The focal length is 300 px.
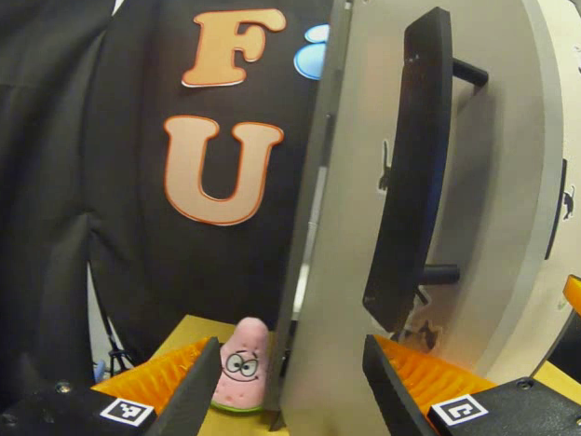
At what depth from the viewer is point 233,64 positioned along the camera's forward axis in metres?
0.724

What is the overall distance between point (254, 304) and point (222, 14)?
3.359 ft

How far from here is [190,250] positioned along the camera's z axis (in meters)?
0.830

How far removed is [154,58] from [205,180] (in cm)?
47.2

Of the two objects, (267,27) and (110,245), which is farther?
(110,245)

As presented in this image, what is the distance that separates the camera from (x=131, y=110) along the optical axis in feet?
2.396

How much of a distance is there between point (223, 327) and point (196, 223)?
14.94 inches

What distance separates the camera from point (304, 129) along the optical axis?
76.1cm

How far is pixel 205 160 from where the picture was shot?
0.774 m

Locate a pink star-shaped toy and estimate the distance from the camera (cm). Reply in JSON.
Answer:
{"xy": [243, 368], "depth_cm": 45.5}

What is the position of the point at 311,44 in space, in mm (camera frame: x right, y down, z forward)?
(60, -564, 718)

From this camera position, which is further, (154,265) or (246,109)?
(154,265)

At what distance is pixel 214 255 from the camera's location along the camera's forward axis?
0.834 m

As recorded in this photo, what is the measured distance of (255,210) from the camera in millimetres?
804

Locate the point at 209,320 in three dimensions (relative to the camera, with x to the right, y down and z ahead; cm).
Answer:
(-26.1, 37.7, 88.7)

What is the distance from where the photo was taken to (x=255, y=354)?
18.45 inches

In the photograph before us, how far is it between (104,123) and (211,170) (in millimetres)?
377
